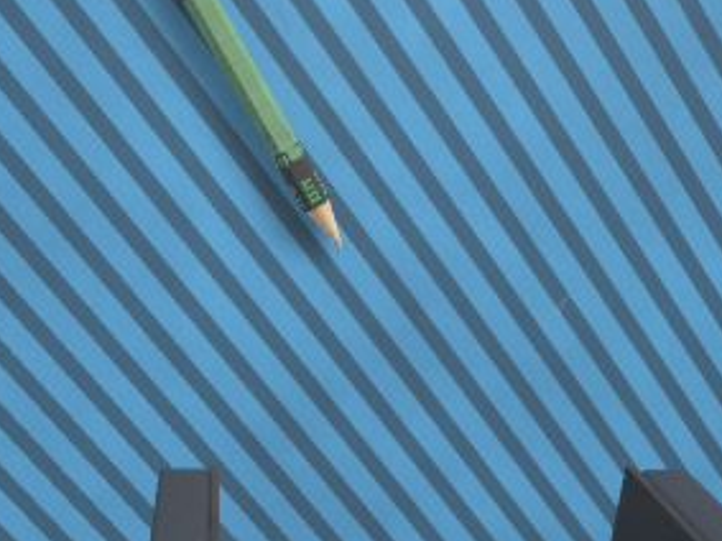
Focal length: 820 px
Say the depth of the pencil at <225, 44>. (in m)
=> 0.231
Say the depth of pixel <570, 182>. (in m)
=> 0.276
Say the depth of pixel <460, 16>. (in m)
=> 0.258
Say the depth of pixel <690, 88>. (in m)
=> 0.282
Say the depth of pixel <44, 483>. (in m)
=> 0.243
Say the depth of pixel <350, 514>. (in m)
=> 0.273
